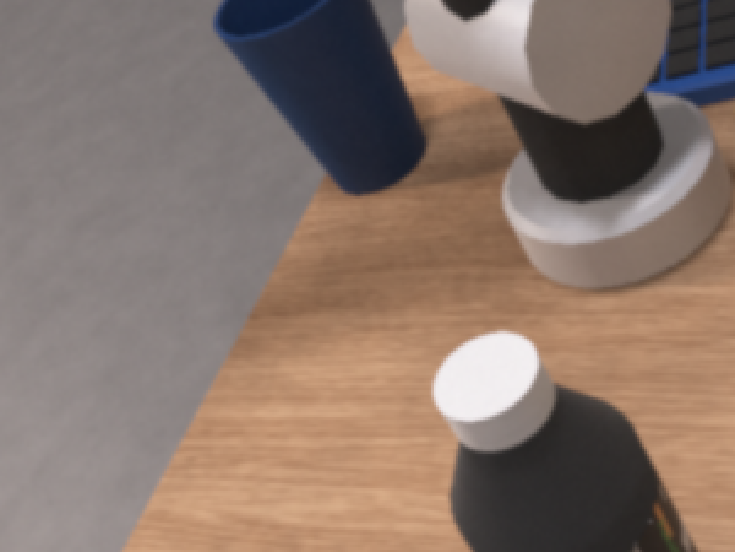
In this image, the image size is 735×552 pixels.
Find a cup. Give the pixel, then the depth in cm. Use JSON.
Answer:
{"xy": [327, 65], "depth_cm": 64.2}

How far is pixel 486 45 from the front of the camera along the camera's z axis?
1.661 ft

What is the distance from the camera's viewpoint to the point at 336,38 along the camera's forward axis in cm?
63.7

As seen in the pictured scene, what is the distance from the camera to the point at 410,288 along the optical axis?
634 mm

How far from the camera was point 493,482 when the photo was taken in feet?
1.20

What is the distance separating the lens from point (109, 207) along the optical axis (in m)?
2.11
